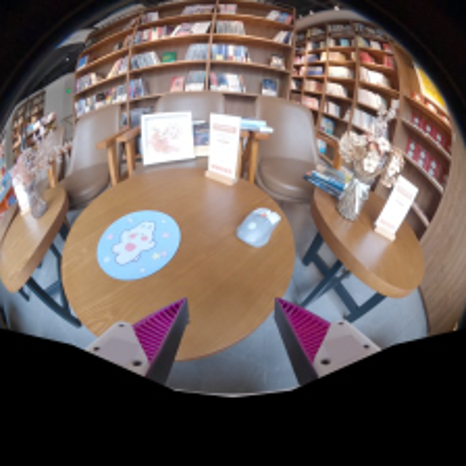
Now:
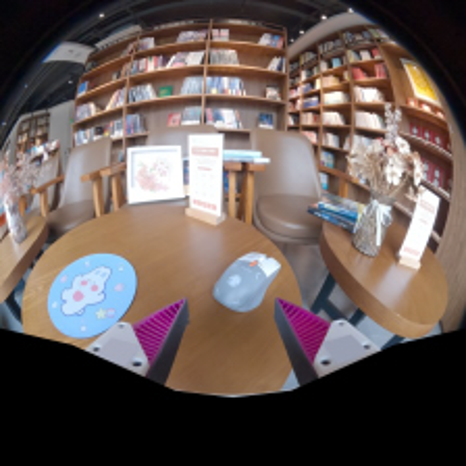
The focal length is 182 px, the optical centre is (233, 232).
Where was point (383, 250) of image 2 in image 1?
[362, 218]
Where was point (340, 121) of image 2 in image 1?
[342, 93]
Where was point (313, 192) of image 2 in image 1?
[310, 158]
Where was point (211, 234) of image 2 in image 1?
[227, 192]
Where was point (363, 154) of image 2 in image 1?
[348, 145]
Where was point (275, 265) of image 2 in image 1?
[277, 217]
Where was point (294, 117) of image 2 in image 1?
[297, 82]
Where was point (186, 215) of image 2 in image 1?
[205, 176]
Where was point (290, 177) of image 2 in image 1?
[290, 143]
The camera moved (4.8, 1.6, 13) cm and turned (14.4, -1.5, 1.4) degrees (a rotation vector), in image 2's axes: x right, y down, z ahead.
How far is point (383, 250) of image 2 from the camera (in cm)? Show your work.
In image 1: (362, 218)
Lens distortion: too large to triangulate
Depth by eye ≈ 37.7 cm
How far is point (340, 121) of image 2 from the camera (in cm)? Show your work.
In image 1: (342, 93)
Lens distortion: too large to triangulate
Depth by eye ≈ 186.2 cm
